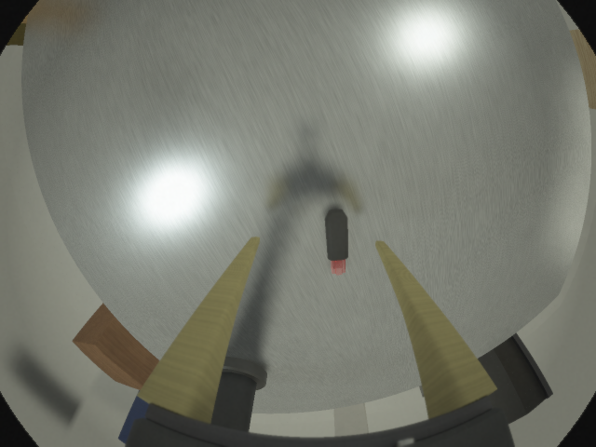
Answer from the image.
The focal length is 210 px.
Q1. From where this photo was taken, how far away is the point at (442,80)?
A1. about 4.4 inches

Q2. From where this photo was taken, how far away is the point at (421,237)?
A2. about 6.6 inches

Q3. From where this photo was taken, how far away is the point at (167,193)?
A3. about 6.3 inches

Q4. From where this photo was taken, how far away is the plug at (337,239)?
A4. about 6.3 inches

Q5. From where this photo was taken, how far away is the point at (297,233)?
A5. about 6.7 inches

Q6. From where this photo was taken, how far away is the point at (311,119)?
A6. about 5.3 inches

